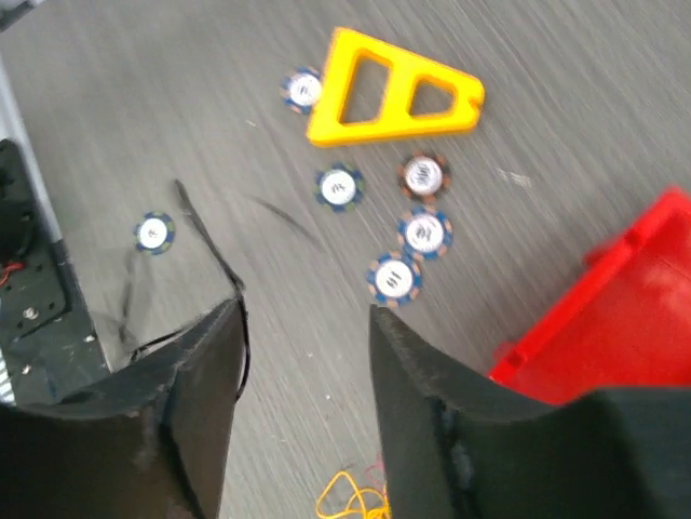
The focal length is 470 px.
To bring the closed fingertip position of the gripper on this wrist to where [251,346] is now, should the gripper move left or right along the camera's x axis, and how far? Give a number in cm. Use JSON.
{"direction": "left", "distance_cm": 6.4}

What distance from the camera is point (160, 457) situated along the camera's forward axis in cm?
6.8

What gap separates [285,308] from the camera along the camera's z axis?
1.229 feet

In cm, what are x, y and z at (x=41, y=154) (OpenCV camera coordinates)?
(-30.9, -10.7, 45.3)

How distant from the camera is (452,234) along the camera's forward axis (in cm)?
35.5

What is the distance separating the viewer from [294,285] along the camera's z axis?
0.376 m

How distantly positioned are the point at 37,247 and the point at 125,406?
0.446 metres

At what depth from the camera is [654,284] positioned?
1.052 ft

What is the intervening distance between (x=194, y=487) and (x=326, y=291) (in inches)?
11.10

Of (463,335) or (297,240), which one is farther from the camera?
(297,240)

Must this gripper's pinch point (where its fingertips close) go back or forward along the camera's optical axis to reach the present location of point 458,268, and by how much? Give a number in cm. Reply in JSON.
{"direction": "forward", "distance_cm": 20.2}

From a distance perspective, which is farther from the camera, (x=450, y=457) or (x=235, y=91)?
(x=235, y=91)

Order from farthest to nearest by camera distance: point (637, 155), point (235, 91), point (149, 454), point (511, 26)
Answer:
point (235, 91) > point (511, 26) > point (637, 155) > point (149, 454)

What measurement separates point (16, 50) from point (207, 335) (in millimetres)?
551

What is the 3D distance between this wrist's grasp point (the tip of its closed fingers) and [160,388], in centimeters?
7.4

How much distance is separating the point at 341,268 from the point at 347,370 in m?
0.078

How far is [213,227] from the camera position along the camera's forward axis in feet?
1.308

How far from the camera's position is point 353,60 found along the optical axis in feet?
1.238

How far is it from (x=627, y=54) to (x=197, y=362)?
383 mm

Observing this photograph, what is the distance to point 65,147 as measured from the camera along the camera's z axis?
17.59 inches

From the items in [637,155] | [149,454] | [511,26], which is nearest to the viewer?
[149,454]

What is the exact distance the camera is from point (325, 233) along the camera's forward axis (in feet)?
1.234

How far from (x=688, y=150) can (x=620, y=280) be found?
10.0 centimetres

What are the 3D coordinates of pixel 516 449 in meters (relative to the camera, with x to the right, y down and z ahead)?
(0.018, 0.020, 0.049)

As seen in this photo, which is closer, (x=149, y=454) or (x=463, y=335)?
(x=149, y=454)

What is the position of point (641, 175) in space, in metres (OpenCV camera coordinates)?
(0.203, -0.058, 0.334)

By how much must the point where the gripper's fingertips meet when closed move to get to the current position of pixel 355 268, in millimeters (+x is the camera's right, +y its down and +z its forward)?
(20, -10, 218)
